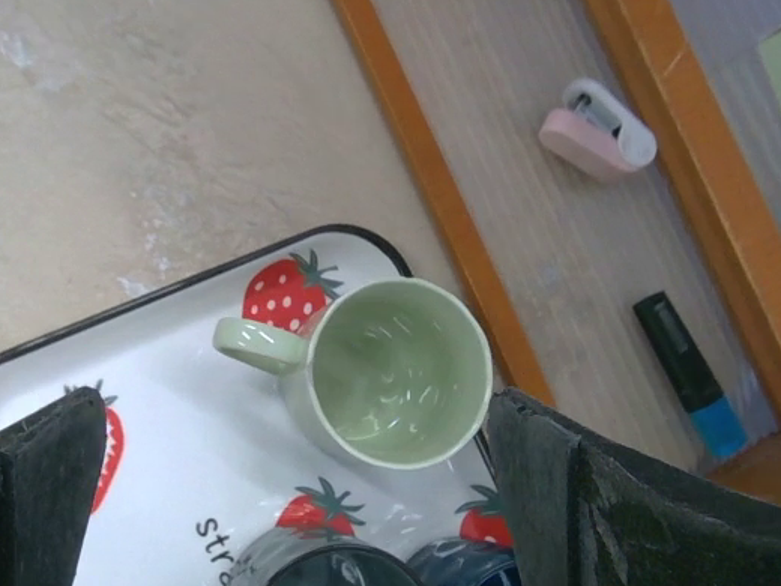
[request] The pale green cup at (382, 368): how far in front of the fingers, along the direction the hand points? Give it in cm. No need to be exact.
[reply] About 14 centimeters along the axis.
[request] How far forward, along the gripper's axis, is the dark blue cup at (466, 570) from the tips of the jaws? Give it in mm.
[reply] 23 millimeters from the fingertips.
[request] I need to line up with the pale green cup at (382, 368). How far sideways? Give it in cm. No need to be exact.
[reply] From here, 5 centimeters right.
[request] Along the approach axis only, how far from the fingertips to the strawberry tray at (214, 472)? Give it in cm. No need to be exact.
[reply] Roughly 8 centimeters ahead of the tips.
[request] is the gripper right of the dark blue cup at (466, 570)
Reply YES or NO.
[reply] NO
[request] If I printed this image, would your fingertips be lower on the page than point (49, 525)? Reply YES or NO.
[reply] NO.
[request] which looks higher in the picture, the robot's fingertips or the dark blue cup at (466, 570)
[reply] The robot's fingertips are higher in the picture.
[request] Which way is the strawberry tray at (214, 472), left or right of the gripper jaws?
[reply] My answer: left.
